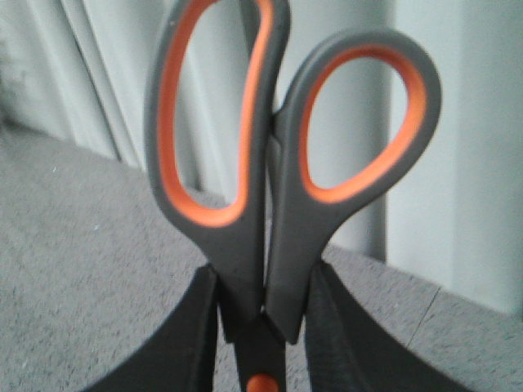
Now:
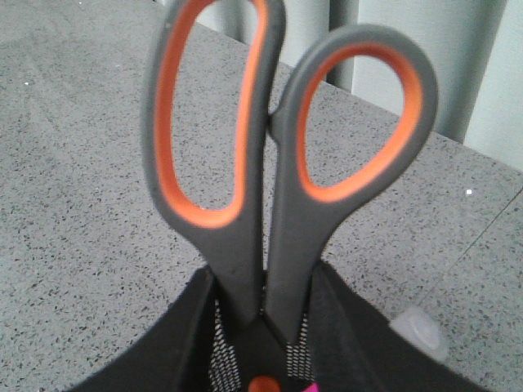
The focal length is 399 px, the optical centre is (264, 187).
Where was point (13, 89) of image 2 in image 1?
[0, 264]
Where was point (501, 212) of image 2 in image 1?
[422, 321]
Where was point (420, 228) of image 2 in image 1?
hidden
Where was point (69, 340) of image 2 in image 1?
out of view
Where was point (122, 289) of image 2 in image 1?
out of view
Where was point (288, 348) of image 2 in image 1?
moved
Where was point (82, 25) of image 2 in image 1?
[57, 192]
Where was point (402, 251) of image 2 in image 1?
hidden
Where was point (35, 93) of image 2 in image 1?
[21, 265]
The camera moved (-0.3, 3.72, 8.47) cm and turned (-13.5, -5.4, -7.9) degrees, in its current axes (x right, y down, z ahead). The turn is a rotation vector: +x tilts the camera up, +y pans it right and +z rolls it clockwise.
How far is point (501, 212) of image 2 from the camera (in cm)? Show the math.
Match in image 1: (422, 321)
Lens distortion: small
With the camera's turn undone = (422, 321) rotated by (13.5, 5.4, 7.9) degrees = (443, 248)
Disparity in x = 443 - 501 = -58 px
Pixels from centre = 443 - 264 = 179 px
Depth = (focal length × move right - pixels from centre × move ahead) / disparity = (399 × (-0.3) - 179 × 8.47) / (-58) = (-119.7 - 1516.13) / (-58) = -1635.83 / (-58) = 28.2 cm
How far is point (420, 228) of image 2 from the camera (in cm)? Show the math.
Match in image 1: hidden, so can't triangulate
Depth ≈ 28.0 cm
